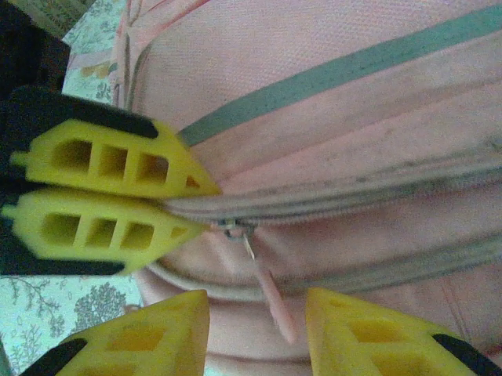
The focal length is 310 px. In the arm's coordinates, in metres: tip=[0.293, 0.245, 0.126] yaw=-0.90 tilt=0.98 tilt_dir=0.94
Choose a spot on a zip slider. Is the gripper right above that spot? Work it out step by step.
Zip slider: pixel (281, 315)
Where the gripper would land: (270, 308)
Offset right in the image ~ 0.004 m
Offset up in the image ~ -0.002 m
Image right, in the arm's axes = (cos(yaw), sin(yaw)) = (cos(-0.90), sin(-0.90)) = (0.622, -0.783)
Image up, in the arm's axes = (-sin(yaw), cos(yaw)) = (0.783, 0.622)
Move = offset right * image right + offset up * image up = 0.004 * (0.622, -0.783) + (-0.002) * (0.783, 0.622) = (0.001, -0.004) m
New position = tip + move = (0.293, 0.245) + (0.001, -0.004) = (0.294, 0.241) m
Length of the move = sqrt(0.001**2 + (-0.004)**2) = 0.004 m
Lined up (within 0.02 m)? 0.004 < 0.02, so yes
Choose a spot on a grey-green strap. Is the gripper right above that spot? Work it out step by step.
Grey-green strap: pixel (333, 74)
Where the gripper would land: (270, 308)
Offset right in the image ~ 0.035 m
Offset up in the image ~ 0.083 m
Image right, in the arm's axes = (cos(yaw), sin(yaw)) = (cos(-0.90), sin(-0.90)) = (0.622, -0.783)
Image up, in the arm's axes = (-sin(yaw), cos(yaw)) = (0.783, 0.622)
Move = offset right * image right + offset up * image up = 0.035 * (0.622, -0.783) + 0.083 * (0.783, 0.622) = (0.087, 0.024) m
New position = tip + move = (0.293, 0.245) + (0.087, 0.024) = (0.380, 0.269) m
Length of the move = sqrt(0.087**2 + 0.024**2) = 0.090 m
Lined up (within 0.02 m)? 0.090 >= 0.02, so no
